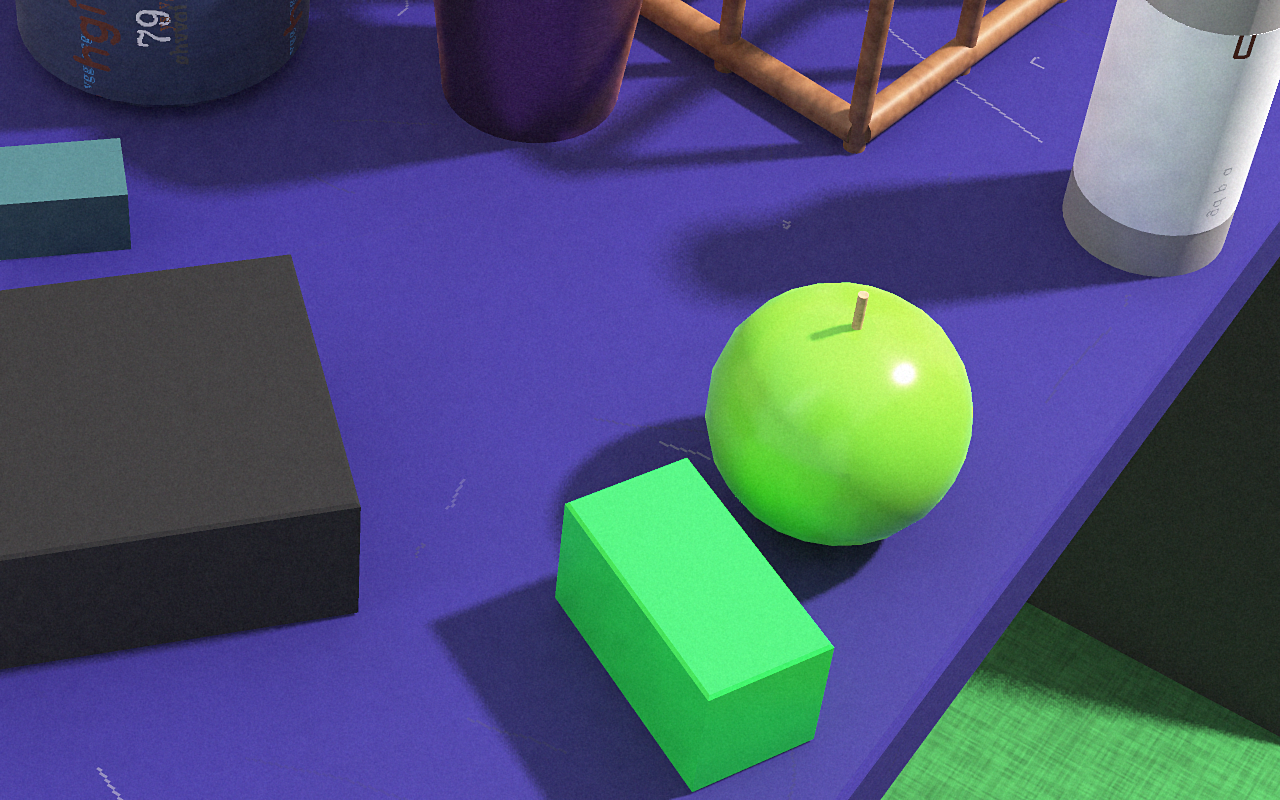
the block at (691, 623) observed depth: 581mm
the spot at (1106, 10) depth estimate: 800mm
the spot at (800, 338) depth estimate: 613mm
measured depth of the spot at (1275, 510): 1678mm
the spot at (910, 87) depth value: 751mm
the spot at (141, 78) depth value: 717mm
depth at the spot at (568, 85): 721mm
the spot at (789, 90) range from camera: 748mm
